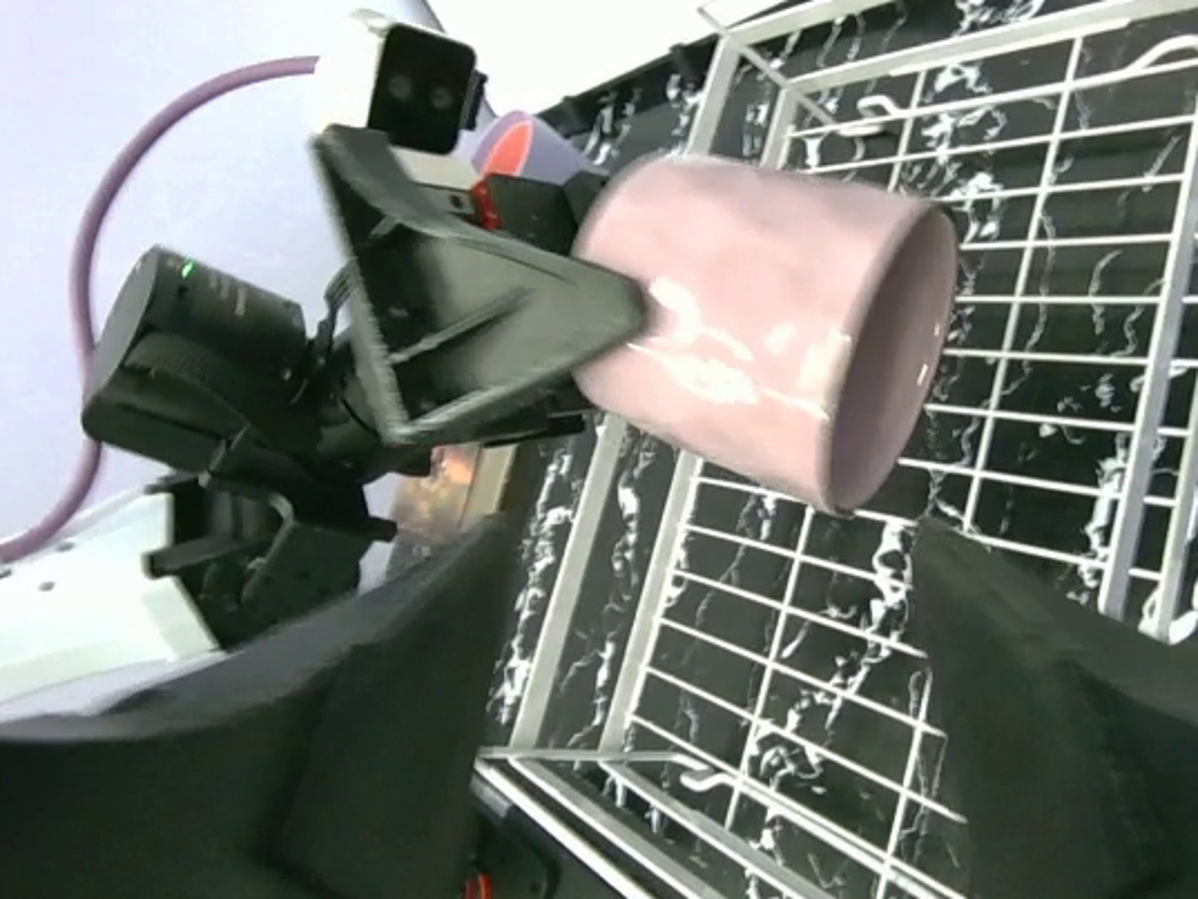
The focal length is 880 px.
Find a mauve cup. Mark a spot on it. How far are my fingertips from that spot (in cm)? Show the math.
Where the fingertips would meet: at (705, 536), depth ≈ 14.9 cm
Mauve cup: at (784, 358), depth ≈ 21.2 cm
Forward = object depth - fingertip depth = 21.2 - 14.9 = 6.3 cm
Right of the fingertips ≈ 1.8 cm
Down from the fingertips ≈ -3.5 cm
Straight-line distance = sqrt(forward^2 + right^2 + down^2) = sqrt(6.3^2 + 1.8^2 + (-3.5)^2) = 7.4 cm
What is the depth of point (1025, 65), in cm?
46.8
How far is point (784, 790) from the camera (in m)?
0.439
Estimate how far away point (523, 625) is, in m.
0.635
